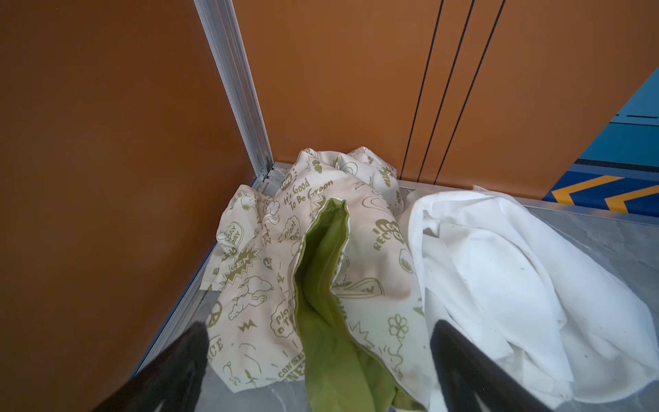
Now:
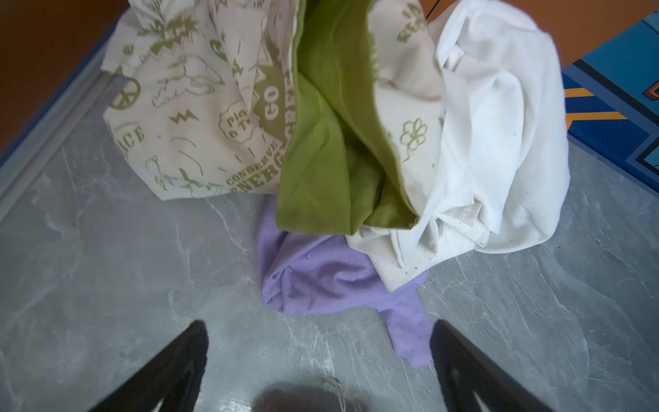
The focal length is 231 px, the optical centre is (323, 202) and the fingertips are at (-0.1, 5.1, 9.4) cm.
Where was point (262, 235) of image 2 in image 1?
out of view
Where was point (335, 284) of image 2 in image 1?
out of view
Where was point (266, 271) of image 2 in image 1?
out of view
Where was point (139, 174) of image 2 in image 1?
[219, 375]
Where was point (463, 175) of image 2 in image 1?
[482, 327]
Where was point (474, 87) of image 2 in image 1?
[454, 250]
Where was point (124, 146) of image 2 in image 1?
[210, 356]
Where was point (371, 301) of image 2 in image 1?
out of view
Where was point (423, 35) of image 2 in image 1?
[389, 243]
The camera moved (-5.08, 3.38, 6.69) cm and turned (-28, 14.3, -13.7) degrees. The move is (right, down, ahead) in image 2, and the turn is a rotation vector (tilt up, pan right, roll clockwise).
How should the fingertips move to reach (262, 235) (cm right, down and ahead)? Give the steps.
Match in image 1: out of view, so can't triangulate
Estimated depth ≈ 24.4 cm
Right of the camera ≈ -6.4 cm
Down from the camera ≈ 3.3 cm
From the fingertips = (right, down, depth) - fingertips = (-6.4, 3.3, 24.4) - (-0.1, 5.1, 9.4) = (-6.3, -1.8, 15.0) cm
Would closing now pinch that exact spot? no
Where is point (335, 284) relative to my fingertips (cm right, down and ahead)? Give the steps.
Match in image 1: out of view, so can't triangulate
Estimated depth ≈ 22.6 cm
Right of the camera ≈ 1.2 cm
Down from the camera ≈ 7.6 cm
From the fingertips = (right, down, depth) - fingertips = (1.2, 7.6, 22.6) - (-0.1, 5.1, 9.4) = (1.3, 2.5, 13.2) cm
Would closing now pinch that exact spot? no
